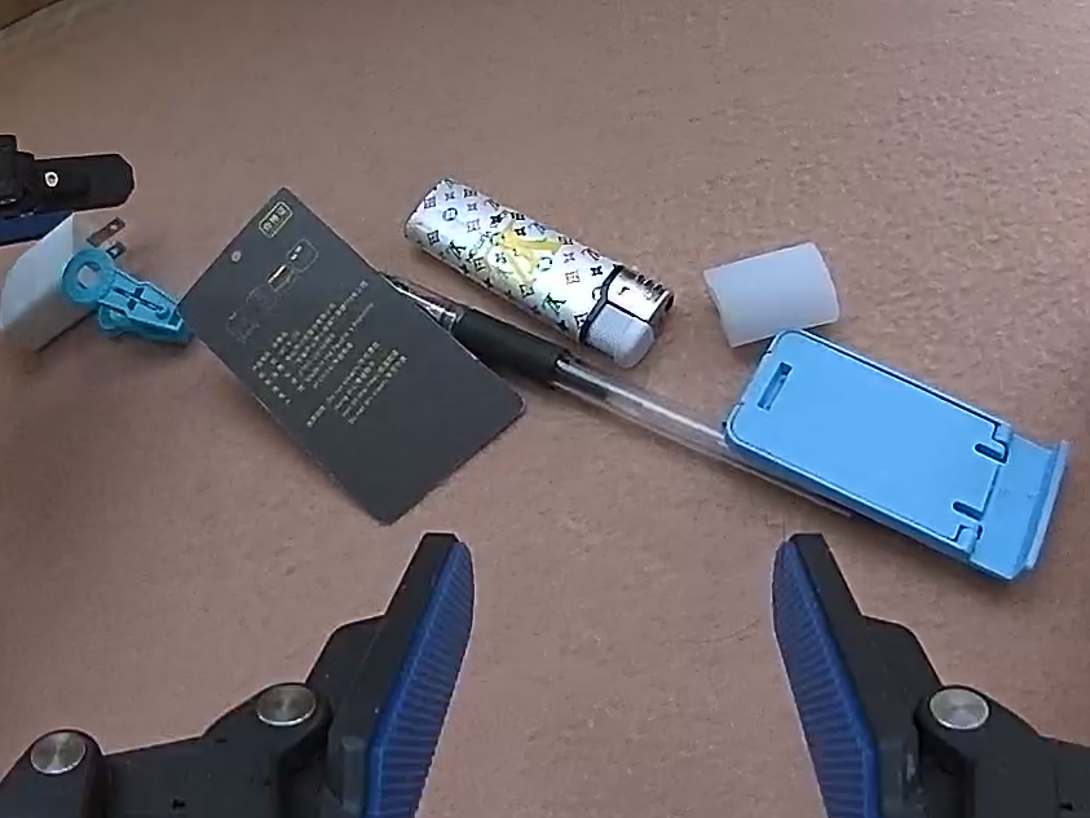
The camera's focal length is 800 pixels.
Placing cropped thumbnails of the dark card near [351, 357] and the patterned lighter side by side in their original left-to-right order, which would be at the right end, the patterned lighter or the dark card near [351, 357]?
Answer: the patterned lighter
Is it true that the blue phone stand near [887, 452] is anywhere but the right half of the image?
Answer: no
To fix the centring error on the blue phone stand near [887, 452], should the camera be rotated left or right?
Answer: right
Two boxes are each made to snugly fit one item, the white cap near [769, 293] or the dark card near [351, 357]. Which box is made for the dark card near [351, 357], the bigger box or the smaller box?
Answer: the bigger box
